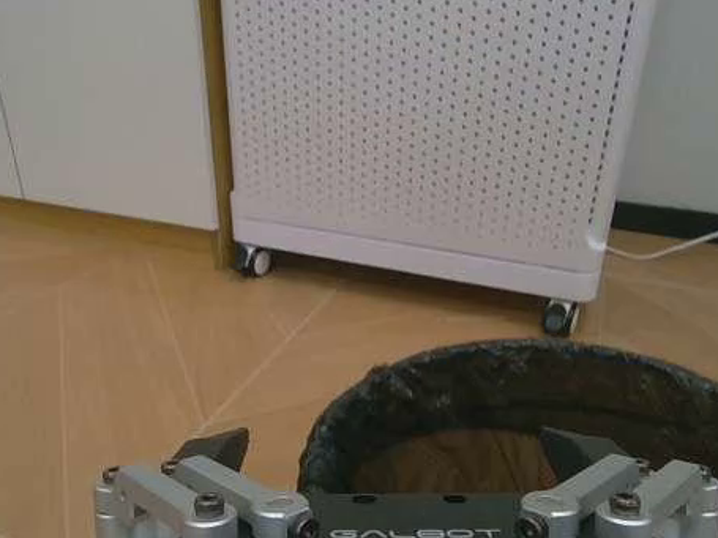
Checking: how far is the spot at (613, 144) from my camera right now?
Answer: 0.757 m
Who's farther from the camera here, the spot at (144, 450) or the spot at (527, 150)?
Answer: the spot at (527, 150)
Does the camera see the spot at (376, 156) at a greater distance than the spot at (630, 371)? Write 1 for yes and 0 for no.
Answer: 1
Can you tell how far the spot at (456, 136) is from the camera?
Answer: 0.817 m
